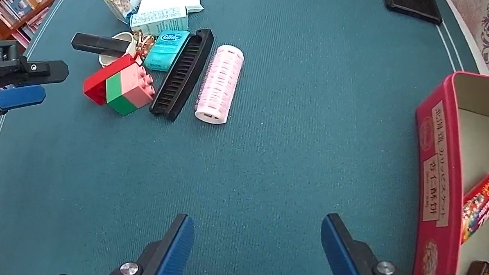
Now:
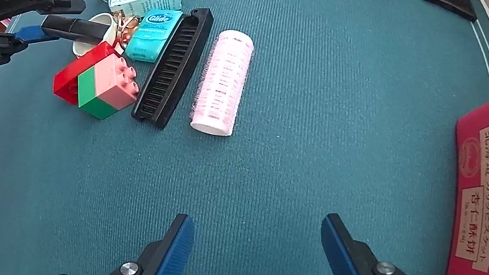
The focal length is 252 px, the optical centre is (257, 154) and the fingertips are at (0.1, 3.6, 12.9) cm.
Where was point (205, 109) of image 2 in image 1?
[206, 101]
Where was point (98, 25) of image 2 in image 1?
[121, 41]
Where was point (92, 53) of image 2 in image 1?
[116, 64]
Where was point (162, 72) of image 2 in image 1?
[174, 78]
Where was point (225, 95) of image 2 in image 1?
[220, 92]
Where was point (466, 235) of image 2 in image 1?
[429, 199]
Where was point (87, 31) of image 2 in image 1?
[111, 46]
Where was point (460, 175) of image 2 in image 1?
[421, 150]
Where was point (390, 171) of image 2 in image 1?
[354, 148]
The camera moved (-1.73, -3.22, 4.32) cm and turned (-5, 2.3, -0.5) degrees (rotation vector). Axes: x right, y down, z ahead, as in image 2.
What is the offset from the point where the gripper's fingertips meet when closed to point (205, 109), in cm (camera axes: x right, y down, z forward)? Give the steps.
Same point in image 1: (206, 101)
Lens distortion: small
Without the rotation = (206, 101) rotated by (5, -2.3, 0.5) degrees = (195, 76)
Disparity in y = 76 - 109 = -33 px
Pixels from centre = 76 - 154 = -78 px
Depth = (focal length · move down - pixels from centre · move ahead) / disparity = (252 · (-3.22) - (-78) · 4.32) / (-33) = (-811.44 - (-336.96)) / (-33) = -474.48 / (-33) = 14.4 cm
Right of the camera = (x - centre x) · depth / focal length = (205 - 257) · 14.4 / 252 = -3.0 cm
Down from the camera = (y - centre y) · depth / focal length = (109 - 154) · 14.4 / 252 = -2.6 cm
From the fingertips = (right, down, depth) - fingertips = (-3.0, -2.6, 14.4) - (0.1, 3.6, 12.9) = (-3.1, -6.2, 1.5) cm
Would the fingertips close on that exact spot? no
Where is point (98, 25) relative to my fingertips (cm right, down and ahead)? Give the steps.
Same point in image 1: (121, 41)
Lens distortion: too large to triangulate
Depth ≈ 17.0 cm
Right of the camera ≈ -14.2 cm
Down from the camera ≈ -11.5 cm
From the fingertips = (right, down, depth) - fingertips = (-14.2, -11.5, 17.0) - (0.1, 3.6, 12.9) = (-14.3, -15.1, 4.1) cm
Would the fingertips close on that exact spot? no
